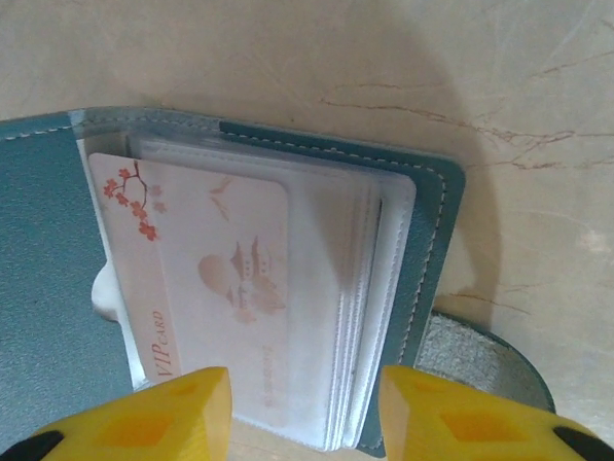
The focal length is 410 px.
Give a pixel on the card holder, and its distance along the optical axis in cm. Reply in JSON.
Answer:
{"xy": [35, 254], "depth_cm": 10.1}

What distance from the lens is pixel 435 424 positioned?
0.064 meters

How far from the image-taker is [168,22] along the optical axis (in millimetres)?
94

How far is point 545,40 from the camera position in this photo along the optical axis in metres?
0.071

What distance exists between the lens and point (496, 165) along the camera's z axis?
0.274ft

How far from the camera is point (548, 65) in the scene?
0.073 meters

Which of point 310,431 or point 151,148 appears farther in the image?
point 310,431

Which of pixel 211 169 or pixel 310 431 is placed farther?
pixel 310 431

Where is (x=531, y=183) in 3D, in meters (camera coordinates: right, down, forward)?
(0.046, -0.010, 0.083)

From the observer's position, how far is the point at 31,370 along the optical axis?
10.8 cm

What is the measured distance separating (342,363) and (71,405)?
86mm

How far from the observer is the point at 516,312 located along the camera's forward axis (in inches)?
3.83

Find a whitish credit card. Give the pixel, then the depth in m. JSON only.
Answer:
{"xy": [210, 275], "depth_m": 0.108}

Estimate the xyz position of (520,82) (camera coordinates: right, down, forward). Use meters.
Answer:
(0.040, -0.027, 0.075)

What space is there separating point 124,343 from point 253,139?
0.086 metres

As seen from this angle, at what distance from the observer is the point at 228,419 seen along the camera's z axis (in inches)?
3.52

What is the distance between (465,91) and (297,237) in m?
0.046

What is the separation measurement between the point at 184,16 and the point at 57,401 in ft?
0.372

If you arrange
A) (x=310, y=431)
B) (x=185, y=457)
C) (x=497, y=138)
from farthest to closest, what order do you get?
(x=310, y=431) > (x=497, y=138) > (x=185, y=457)
